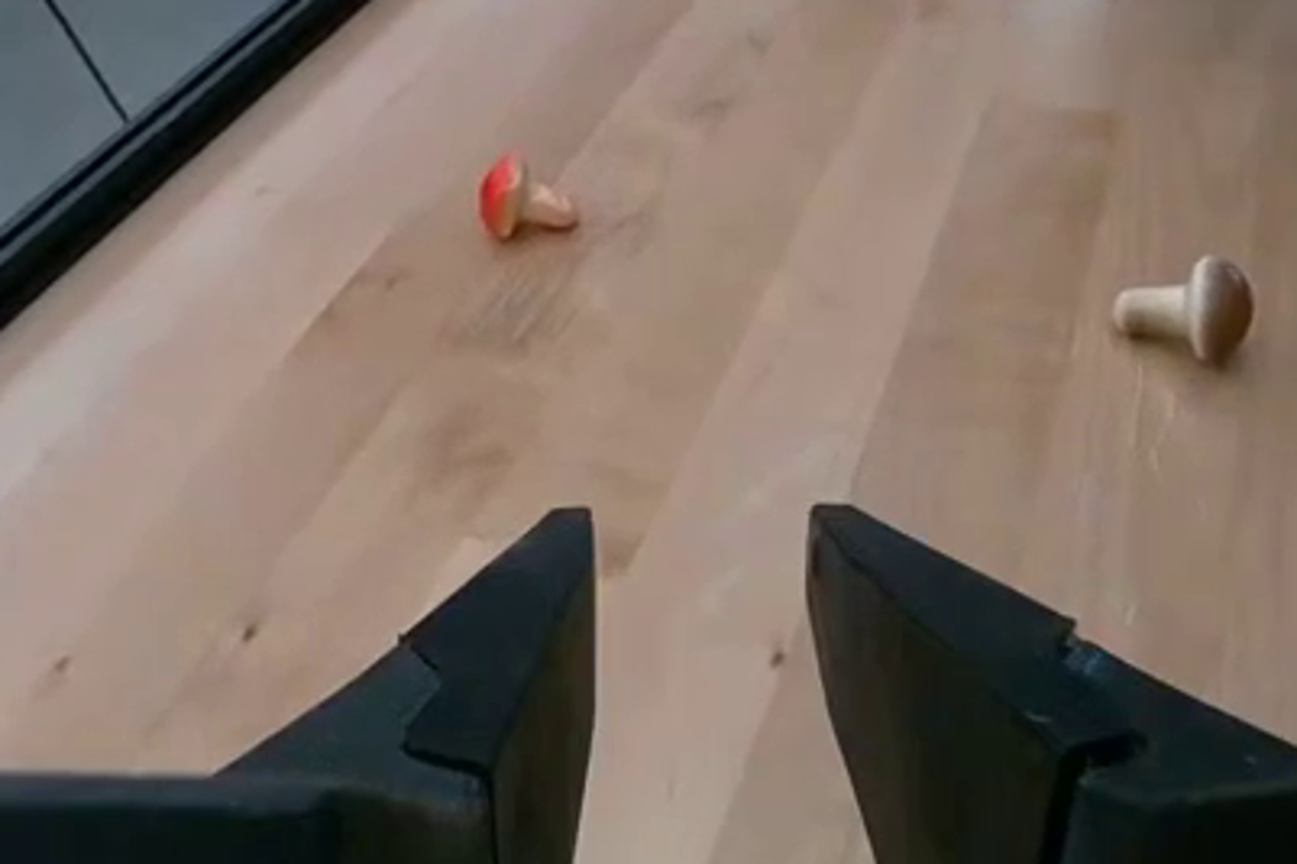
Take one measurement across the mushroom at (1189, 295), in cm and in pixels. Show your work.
Physical size ~ 2.4 cm
Edges: (1174, 338), (1204, 256)
Size in pixels = sqrt((1204 - 1174)**2 + (338 - 256)**2) = 87 px
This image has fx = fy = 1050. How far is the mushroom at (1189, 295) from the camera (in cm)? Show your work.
Depth = focal length * physical size / size in pixels = 1050 * 2.4 / 87 = 29.0 cm
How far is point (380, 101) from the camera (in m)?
0.455
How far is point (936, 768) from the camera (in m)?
0.075
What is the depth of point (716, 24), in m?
0.468
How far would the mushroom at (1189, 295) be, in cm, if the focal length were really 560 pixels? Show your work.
Depth = focal length * physical size / size in pixels = 560 * 2.4 / 87 = 15.4 cm
